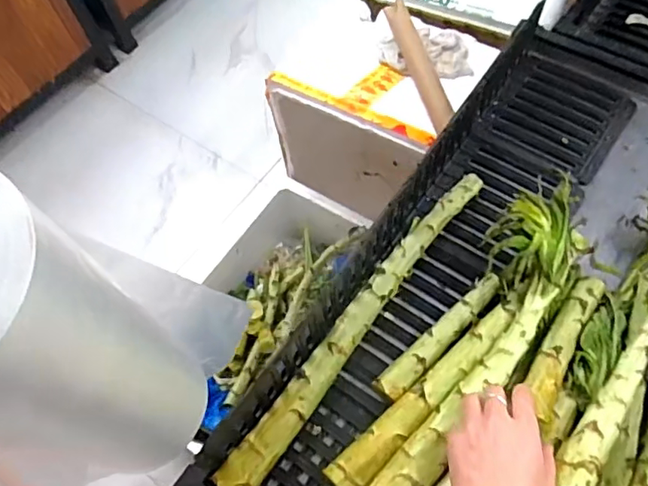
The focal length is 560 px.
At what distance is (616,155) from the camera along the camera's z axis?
755 mm

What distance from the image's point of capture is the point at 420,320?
0.664 m

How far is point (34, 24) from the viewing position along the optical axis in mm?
1726

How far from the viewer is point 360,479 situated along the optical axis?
1.788 feet

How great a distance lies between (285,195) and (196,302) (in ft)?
2.826

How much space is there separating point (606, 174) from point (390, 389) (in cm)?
42.4

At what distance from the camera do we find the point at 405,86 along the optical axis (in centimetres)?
106.6

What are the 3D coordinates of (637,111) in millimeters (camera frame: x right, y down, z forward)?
(443, -186, 781)

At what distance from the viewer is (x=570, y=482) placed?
49.9cm

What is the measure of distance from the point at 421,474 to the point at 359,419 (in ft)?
0.383

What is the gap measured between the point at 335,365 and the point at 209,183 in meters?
1.254

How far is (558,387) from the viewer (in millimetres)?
556

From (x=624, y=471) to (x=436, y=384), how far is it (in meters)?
0.196

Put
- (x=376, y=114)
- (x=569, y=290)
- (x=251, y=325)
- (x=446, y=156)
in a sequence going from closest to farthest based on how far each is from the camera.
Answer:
(x=569, y=290), (x=446, y=156), (x=376, y=114), (x=251, y=325)

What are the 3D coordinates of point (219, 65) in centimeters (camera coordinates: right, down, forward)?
(-38.2, -64.9, 208.3)

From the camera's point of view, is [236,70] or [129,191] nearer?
[129,191]

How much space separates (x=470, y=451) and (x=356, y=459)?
0.427 feet

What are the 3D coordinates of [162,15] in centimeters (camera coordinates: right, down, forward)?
(-58.6, -82.6, 206.9)

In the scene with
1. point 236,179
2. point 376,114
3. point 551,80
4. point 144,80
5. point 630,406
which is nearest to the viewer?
point 630,406

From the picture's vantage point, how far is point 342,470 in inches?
21.65

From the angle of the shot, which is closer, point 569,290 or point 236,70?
point 569,290

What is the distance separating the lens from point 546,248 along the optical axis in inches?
23.04

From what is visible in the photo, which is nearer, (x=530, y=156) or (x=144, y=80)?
(x=530, y=156)
